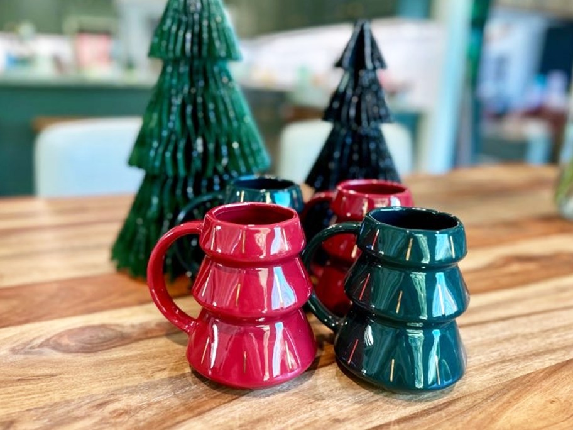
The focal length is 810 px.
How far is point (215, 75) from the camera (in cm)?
68.7
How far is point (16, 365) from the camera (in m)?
0.560
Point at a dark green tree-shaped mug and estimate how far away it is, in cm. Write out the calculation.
Pixel: (401, 299)
Edge pixels: (399, 207), (402, 391)
Span in the image = √((402 - 399)² + (391 - 207)²) = 184 px
Real span ≈ 11.9 cm
Distance = focal length × real span / span in the image = 810 × 11.9 / 184 = 52.4 cm
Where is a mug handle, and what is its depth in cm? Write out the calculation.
Pixel: (159, 276)
Edge pixels: (168, 319), (172, 228)
Span in the image = √((172 - 168)² + (319 - 228)²) = 91 px
Real span ≈ 6.3 cm
Distance = focal length × real span / span in the image = 810 × 6.3 / 91 = 56.1 cm
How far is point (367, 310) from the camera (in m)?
0.537
